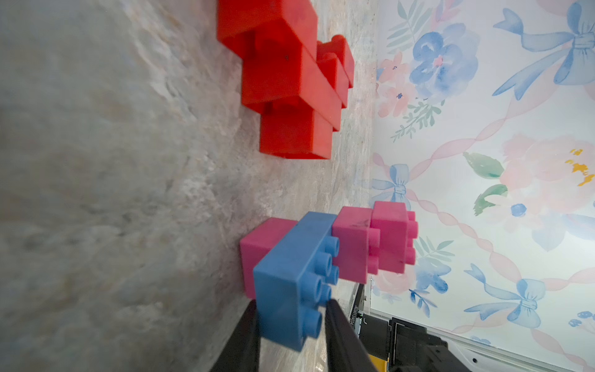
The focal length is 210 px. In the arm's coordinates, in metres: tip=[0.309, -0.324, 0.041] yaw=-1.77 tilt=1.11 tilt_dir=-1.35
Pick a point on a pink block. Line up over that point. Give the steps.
Pink block: at (261, 241)
Where the gripper would land: (250, 292)
Offset right in the picture ≈ -0.001 m
Offset up in the picture ≈ 0.026 m
Picture right, in the arm's axes = (cos(yaw), sin(yaw)) = (cos(-1.77), sin(-1.77)) = (-0.198, -0.980)
Picture up, in the arm's axes = (-sin(yaw), cos(yaw)) = (0.980, -0.198)
Move = offset right * picture right + offset up * picture up = -0.001 * (-0.198, -0.980) + 0.026 * (0.980, -0.198) = (0.026, -0.004) m
Goal = tip + move = (0.309, -0.324) + (0.026, -0.004) = (0.335, -0.328) m
Length of the move = sqrt(0.026^2 + (-0.004)^2) = 0.026 m
Already lined up (within 0.02 m)? 0.026 >= 0.02, so no
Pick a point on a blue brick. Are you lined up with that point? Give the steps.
Blue brick: at (294, 272)
Where the gripper would land: (250, 292)
Offset right in the picture ≈ -0.015 m (as if seen from straight overhead; perspective puts the point's pixel right of the landing spot)
Offset up in the picture ≈ 0.024 m
Picture right, in the arm's axes = (cos(yaw), sin(yaw)) = (cos(-1.77), sin(-1.77)) = (-0.198, -0.980)
Picture up, in the arm's axes = (-sin(yaw), cos(yaw)) = (0.980, -0.198)
Move = offset right * picture right + offset up * picture up = -0.015 * (-0.198, -0.980) + 0.024 * (0.980, -0.198) = (0.026, 0.010) m
Goal = tip + move = (0.309, -0.324) + (0.026, 0.010) = (0.335, -0.314) m
Length of the move = sqrt(0.026^2 + 0.010^2) = 0.028 m
Lined up (within 0.02 m)? 0.028 >= 0.02, so no
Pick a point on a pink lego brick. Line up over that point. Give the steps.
Pink lego brick: at (395, 222)
Where the gripper would land: (250, 292)
Offset right in the picture ≈ 0.044 m
Offset up in the picture ≈ 0.031 m
Picture right, in the arm's axes = (cos(yaw), sin(yaw)) = (cos(-1.77), sin(-1.77)) = (-0.198, -0.980)
Picture up, in the arm's axes = (-sin(yaw), cos(yaw)) = (0.980, -0.198)
Move = offset right * picture right + offset up * picture up = 0.044 * (-0.198, -0.980) + 0.031 * (0.980, -0.198) = (0.022, -0.049) m
Goal = tip + move = (0.309, -0.324) + (0.022, -0.049) = (0.331, -0.373) m
Length of the move = sqrt(0.022^2 + (-0.049)^2) = 0.054 m
Already lined up (within 0.02 m)? 0.054 >= 0.02, so no
